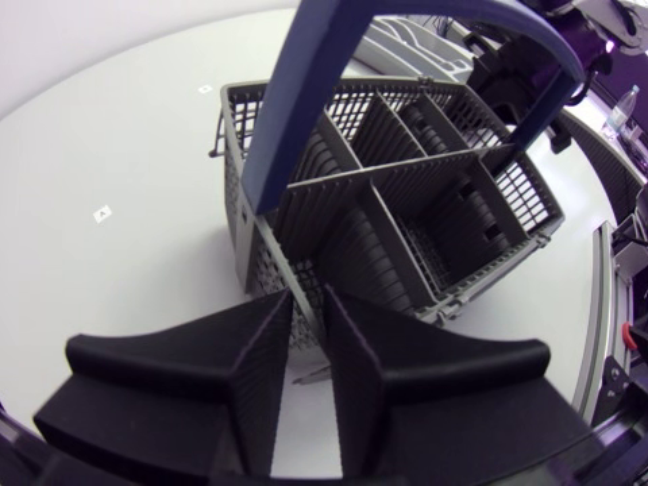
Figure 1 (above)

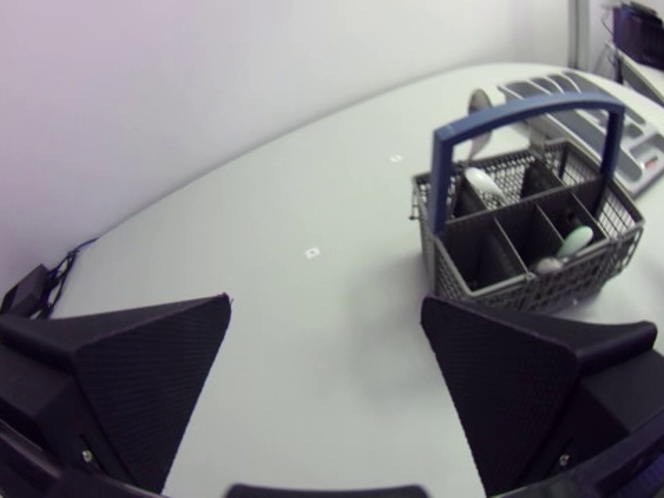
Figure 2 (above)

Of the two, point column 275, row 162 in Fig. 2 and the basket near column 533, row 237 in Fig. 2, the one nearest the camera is the basket near column 533, row 237 in Fig. 2.
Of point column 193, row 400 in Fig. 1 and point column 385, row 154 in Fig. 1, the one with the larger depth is point column 385, row 154 in Fig. 1.
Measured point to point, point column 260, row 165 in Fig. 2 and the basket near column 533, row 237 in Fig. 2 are 21 in apart.
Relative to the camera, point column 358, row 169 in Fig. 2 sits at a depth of 21 in.
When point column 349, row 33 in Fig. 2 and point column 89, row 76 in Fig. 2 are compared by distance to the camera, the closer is point column 89, row 76 in Fig. 2.
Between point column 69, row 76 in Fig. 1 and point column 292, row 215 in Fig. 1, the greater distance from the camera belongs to point column 69, row 76 in Fig. 1.
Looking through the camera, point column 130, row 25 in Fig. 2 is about 16 in away.
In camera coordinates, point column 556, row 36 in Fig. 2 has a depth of 31 in.
